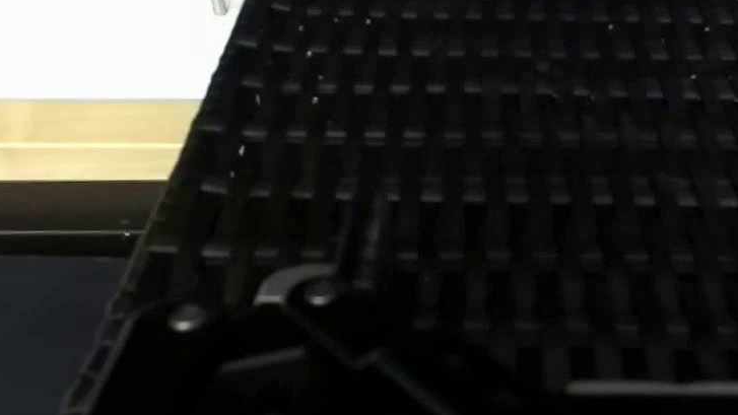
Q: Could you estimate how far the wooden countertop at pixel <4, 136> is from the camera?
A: Around 40.7 centimeters.
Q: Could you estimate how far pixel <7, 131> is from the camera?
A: Around 40.6 centimeters.
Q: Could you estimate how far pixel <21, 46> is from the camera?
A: Around 45.4 centimeters.
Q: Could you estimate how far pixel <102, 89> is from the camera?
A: Around 41.8 centimeters.
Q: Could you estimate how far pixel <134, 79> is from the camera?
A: Around 42.3 centimeters.
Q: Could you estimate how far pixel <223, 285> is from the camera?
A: Around 15.4 centimeters.
